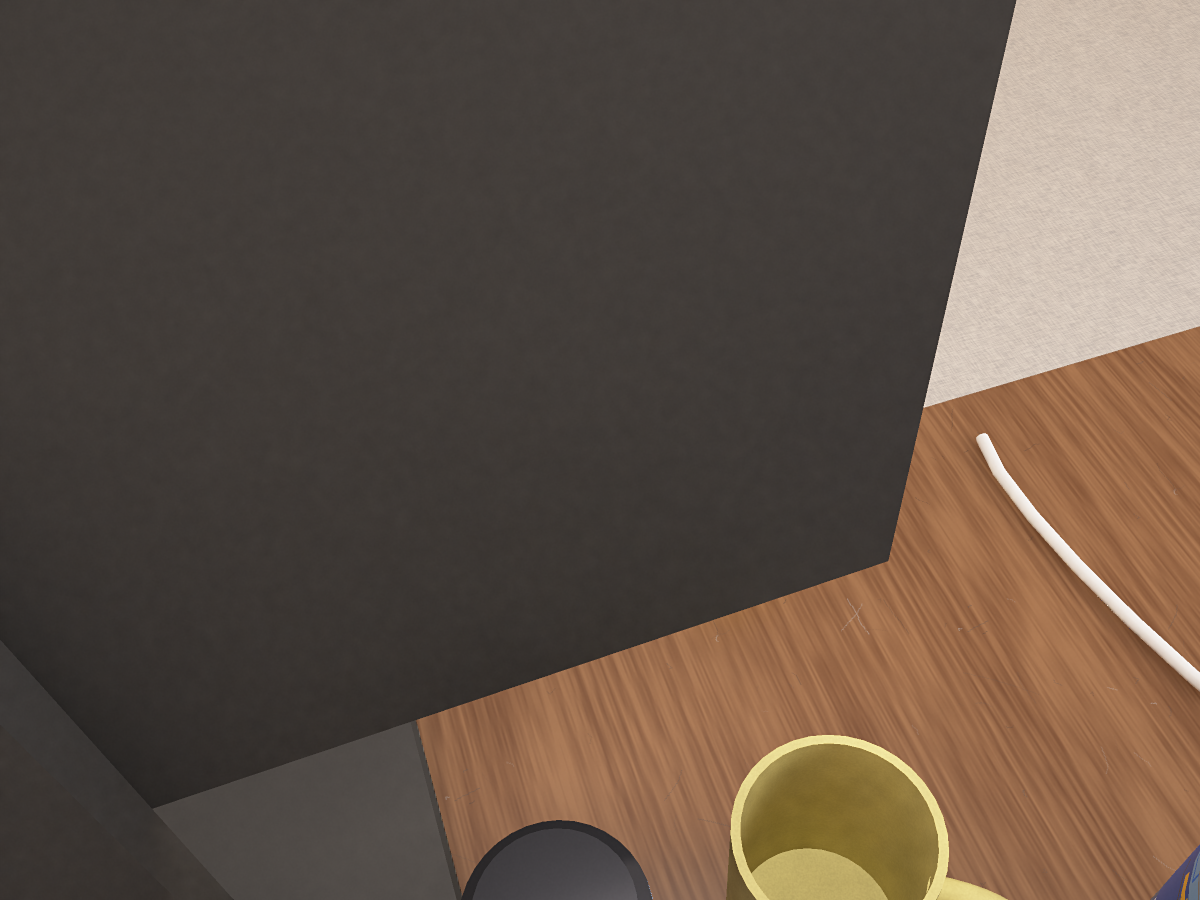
(1) Not the pixel distance, the real one: how far is the spot at x=1083, y=284 from the spot at x=386, y=300? No need to be exact.
Solution: Approx. 191 centimeters
(2) Not the pixel distance, the real one: how far is the spot at x=991, y=582 from the spot at x=210, y=47? No need to be exact.
Solution: Approx. 42 centimeters
(3) Not the pixel distance, the real one: how far is the spot at x=141, y=735 from the spot at x=94, y=414? No need to be exact.
Solution: Approx. 13 centimeters
(4) what is distance of the spot at x=141, y=735 to the camera
No need to be exact.
Solution: Approx. 34 centimeters
(5) what depth is the spot at x=569, y=873 at
No need to be exact.
Solution: Approx. 31 centimeters
(6) The spot at x=1083, y=284 or the spot at x=386, y=300: which one is farther away from the camera?
Solution: The spot at x=1083, y=284
(7) Is the distance from the camera to the spot at x=210, y=47 smaller than the distance from the camera to the spot at x=94, y=414?
Solution: Yes
